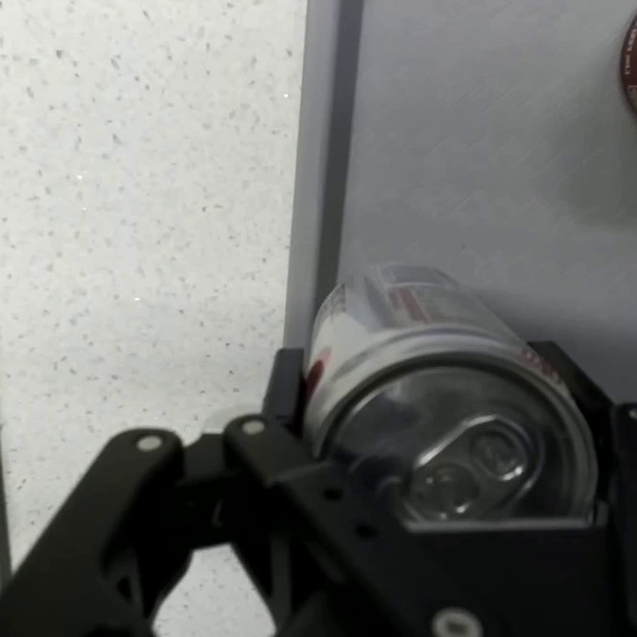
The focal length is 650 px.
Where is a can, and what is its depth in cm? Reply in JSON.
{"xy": [445, 417], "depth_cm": 12.3}
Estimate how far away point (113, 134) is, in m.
0.258
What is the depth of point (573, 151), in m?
0.254
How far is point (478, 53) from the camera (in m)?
0.245
